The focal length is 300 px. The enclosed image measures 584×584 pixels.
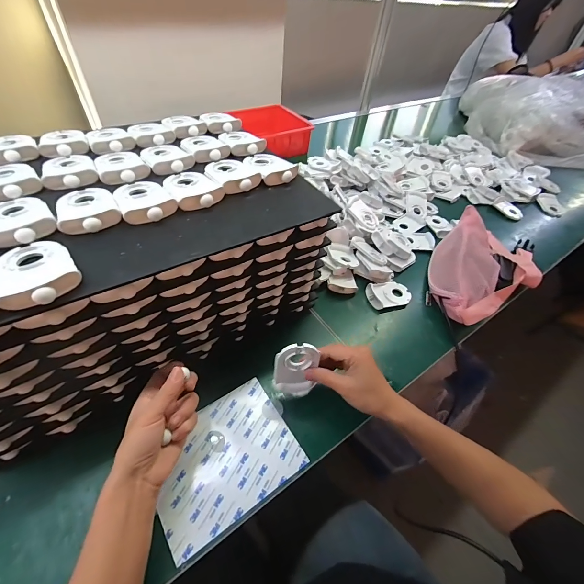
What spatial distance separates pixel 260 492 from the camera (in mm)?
355

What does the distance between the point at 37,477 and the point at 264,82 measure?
1484 mm

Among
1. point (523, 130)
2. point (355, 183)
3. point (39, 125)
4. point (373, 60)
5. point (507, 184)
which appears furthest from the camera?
point (39, 125)

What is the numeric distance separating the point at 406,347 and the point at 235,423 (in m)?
0.31

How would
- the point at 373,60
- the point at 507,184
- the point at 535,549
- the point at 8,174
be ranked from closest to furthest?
1. the point at 535,549
2. the point at 8,174
3. the point at 507,184
4. the point at 373,60

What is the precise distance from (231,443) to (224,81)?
139.2 centimetres

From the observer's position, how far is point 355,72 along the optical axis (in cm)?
122.2

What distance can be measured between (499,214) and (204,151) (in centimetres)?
79.7

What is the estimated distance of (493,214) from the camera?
828 millimetres

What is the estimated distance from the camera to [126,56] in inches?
42.32

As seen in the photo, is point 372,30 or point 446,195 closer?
point 446,195

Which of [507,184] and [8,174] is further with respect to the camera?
[507,184]

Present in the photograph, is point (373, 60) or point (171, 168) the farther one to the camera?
point (373, 60)

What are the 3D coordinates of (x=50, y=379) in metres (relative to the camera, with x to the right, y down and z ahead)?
(-0.258, 0.094, 0.320)

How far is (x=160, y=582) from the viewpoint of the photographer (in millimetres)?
297

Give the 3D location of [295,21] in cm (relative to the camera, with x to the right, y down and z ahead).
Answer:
(1.3, -115.0, 127.0)

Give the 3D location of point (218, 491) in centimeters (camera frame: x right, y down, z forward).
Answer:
(-8.7, 23.6, 35.3)

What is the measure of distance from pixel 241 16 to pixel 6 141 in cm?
109.7

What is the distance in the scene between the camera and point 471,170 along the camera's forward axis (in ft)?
3.06

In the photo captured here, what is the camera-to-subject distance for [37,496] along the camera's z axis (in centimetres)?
34.1

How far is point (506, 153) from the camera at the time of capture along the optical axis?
3.471 ft

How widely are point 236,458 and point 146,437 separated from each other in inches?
4.83

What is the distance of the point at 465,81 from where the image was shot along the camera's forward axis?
6.146 ft
